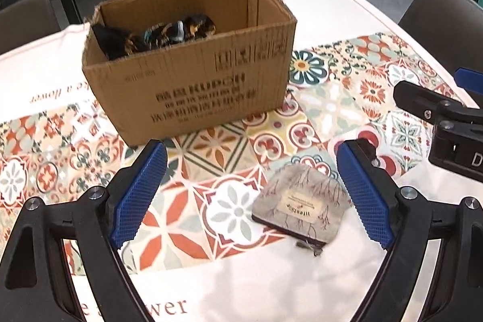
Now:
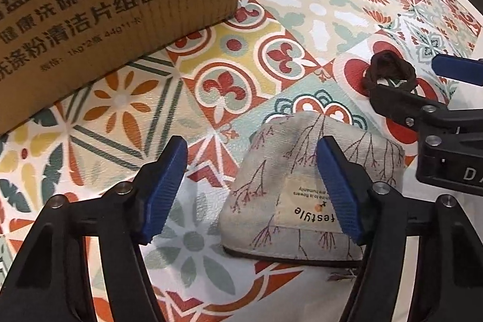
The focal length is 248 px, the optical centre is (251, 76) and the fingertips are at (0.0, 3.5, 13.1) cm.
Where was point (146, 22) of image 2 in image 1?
[235, 109]
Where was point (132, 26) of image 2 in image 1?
[228, 110]
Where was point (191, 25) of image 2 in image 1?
[257, 110]
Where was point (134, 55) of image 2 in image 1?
[224, 121]
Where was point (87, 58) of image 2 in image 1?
[202, 120]
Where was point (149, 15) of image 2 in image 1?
[238, 106]
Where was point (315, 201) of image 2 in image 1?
[297, 203]
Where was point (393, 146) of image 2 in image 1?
[340, 186]
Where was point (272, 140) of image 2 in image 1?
[283, 172]
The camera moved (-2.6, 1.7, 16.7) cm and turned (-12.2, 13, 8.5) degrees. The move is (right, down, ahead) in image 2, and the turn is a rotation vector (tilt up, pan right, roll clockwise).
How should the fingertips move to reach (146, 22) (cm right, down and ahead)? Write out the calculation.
Same point in image 1: (235, 109)
Lens distortion: too large to triangulate
Depth by eye ≈ 14.4 cm
Right of the camera ≈ -6.6 cm
Down from the camera ≈ -3.4 cm
Offset = (right, down, depth) - fingertips = (-6.6, -3.4, 14.4) - (0.0, 3.5, 13.1) = (-6.6, -6.9, 1.3) cm
Between the fingers? no
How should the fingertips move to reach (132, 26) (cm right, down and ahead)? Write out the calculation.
Same point in image 1: (228, 110)
Lens distortion: too large to triangulate
Depth by eye ≈ 13.8 cm
Right of the camera ≈ -7.4 cm
Down from the camera ≈ -3.1 cm
Offset = (right, down, depth) - fingertips = (-7.4, -3.1, 13.8) - (0.0, 3.5, 13.1) = (-7.4, -6.6, 0.7) cm
Between the fingers? no
